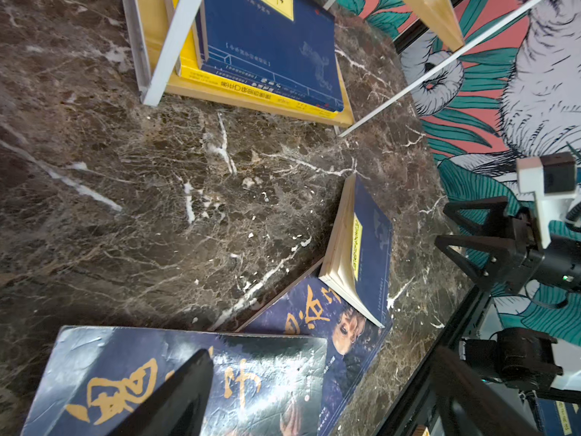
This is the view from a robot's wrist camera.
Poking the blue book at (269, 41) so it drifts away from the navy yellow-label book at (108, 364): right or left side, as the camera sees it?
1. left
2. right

1.

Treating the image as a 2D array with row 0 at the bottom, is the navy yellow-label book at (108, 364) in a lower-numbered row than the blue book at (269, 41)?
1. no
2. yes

2.

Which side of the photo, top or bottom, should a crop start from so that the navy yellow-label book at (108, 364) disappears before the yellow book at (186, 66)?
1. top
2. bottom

2.

